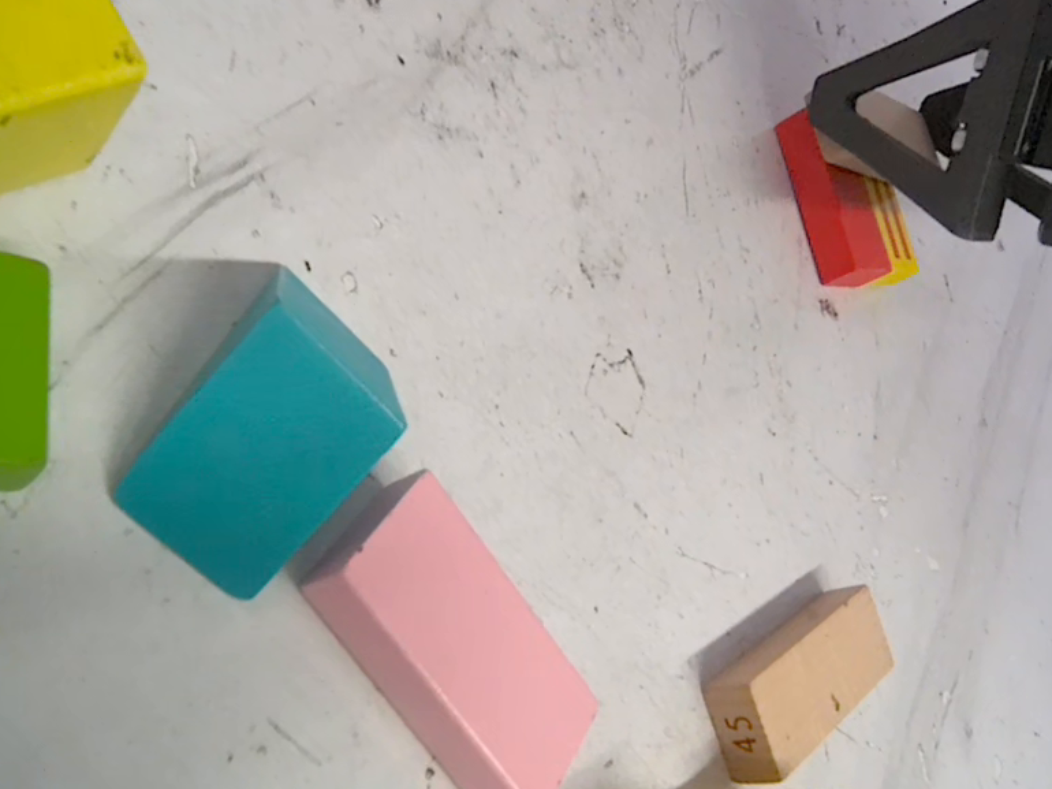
Which vertical edge of the picture, right or left, is nearest to the teal block at <287, 419>?
=> Left
Where should a text box go to avoid covering the teal block at <287, 419>, left or right?
=> Right
